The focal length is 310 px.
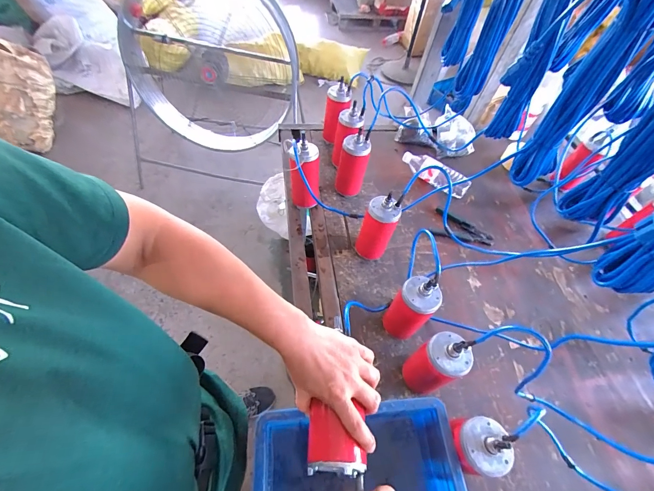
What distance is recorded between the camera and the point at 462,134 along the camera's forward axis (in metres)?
1.090

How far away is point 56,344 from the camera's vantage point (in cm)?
21.4

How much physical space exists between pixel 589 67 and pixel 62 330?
0.650 meters

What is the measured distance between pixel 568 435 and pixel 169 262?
0.778 m

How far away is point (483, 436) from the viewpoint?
1.475 ft

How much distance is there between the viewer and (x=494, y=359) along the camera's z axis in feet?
2.244

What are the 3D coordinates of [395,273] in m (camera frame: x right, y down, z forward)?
(0.177, 0.072, 0.797)

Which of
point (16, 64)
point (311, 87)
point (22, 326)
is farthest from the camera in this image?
point (311, 87)

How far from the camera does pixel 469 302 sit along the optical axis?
760 mm

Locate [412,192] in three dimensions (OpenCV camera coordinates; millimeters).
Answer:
(272, -169, 976)

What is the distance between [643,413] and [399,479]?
0.551 m

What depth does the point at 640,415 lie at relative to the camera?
24.96 inches

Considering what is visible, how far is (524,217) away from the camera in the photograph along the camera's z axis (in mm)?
946

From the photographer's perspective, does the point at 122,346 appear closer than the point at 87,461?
No

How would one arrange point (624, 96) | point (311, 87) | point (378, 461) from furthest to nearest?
point (311, 87) > point (624, 96) > point (378, 461)

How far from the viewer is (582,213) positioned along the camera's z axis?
472 millimetres

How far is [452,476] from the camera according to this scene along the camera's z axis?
0.449 meters

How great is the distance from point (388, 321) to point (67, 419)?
56.8cm

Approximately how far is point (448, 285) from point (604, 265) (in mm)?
347

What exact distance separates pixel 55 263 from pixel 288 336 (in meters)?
0.244

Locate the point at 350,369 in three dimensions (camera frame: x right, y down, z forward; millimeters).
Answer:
(32, 166, 413)

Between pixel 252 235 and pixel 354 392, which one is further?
pixel 252 235

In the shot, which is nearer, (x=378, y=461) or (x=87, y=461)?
(x=87, y=461)
